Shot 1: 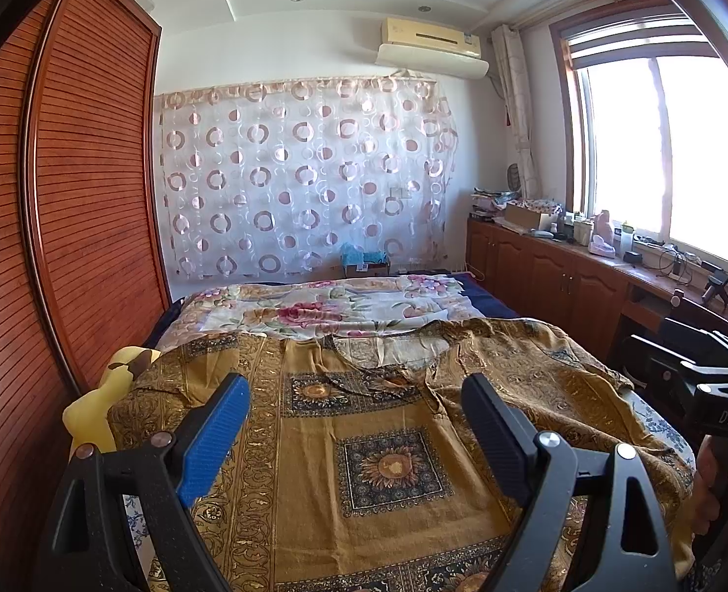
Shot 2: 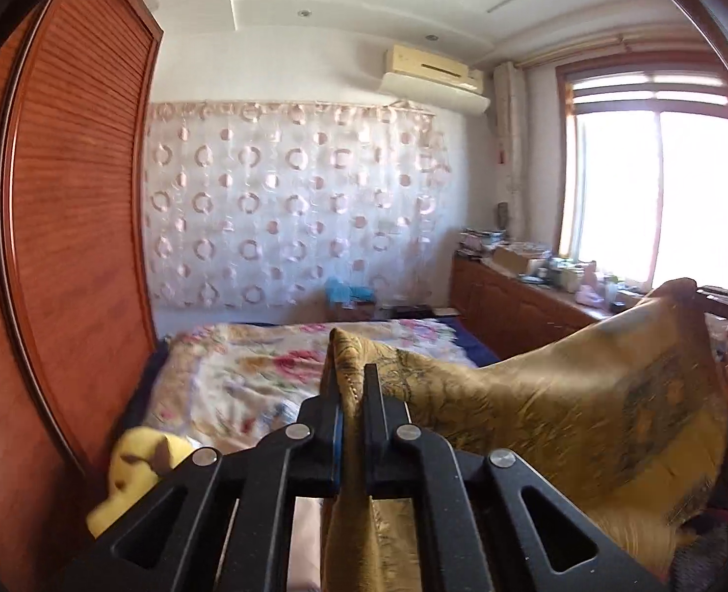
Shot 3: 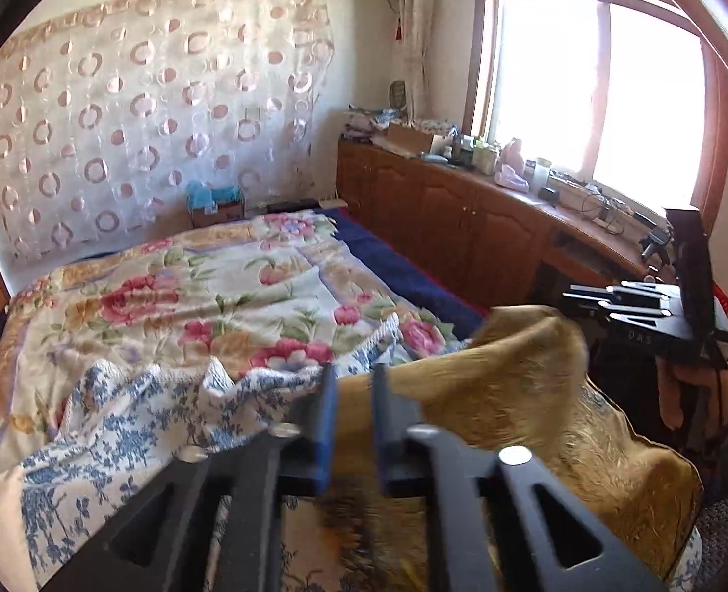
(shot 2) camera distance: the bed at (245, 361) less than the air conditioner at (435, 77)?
yep

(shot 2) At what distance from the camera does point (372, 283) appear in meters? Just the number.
2.194

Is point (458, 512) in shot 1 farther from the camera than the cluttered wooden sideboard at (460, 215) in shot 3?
nope

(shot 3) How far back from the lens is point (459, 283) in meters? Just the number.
1.440

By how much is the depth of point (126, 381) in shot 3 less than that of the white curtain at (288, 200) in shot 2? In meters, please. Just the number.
1.399

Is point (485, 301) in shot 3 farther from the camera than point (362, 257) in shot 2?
nope

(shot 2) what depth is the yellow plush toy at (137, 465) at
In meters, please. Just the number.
0.342

